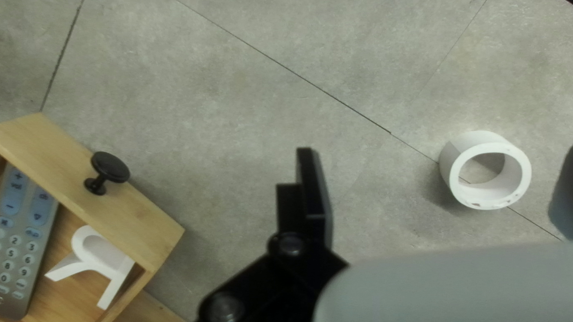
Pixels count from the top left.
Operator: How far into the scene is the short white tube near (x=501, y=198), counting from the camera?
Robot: Maybe 16 inches.
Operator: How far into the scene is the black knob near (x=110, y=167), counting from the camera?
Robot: Maybe 13 inches.
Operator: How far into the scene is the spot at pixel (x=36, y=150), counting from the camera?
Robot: Maybe 12 inches.
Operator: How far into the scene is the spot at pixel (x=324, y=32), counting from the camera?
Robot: Maybe 15 inches.
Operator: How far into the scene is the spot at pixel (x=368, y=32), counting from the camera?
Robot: Maybe 15 inches.
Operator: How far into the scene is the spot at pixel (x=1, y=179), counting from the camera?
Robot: Maybe 15 inches.
